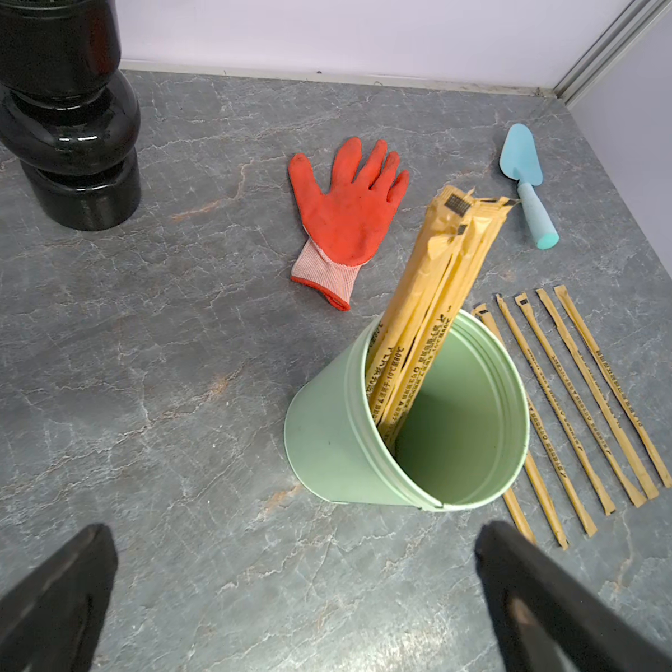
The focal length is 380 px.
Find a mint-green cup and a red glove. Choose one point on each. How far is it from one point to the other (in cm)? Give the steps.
Mint-green cup: at (349, 465), depth ≈ 21.5 cm
Red glove: at (345, 215), depth ≈ 42.2 cm
Gap in the image plane ≈ 19.4 cm
Depth gap = 42.2 - 21.5 = 20.7 cm
Straight-line distance = sqrt(gap in the image plane^2 + depth gap^2) = sqrt(19.4^2 + 20.7^2) = 28.4 cm
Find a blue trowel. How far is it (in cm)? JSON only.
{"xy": [521, 166], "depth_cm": 54.0}
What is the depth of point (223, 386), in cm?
33.0
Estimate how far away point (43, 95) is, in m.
0.236
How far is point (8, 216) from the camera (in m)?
0.335
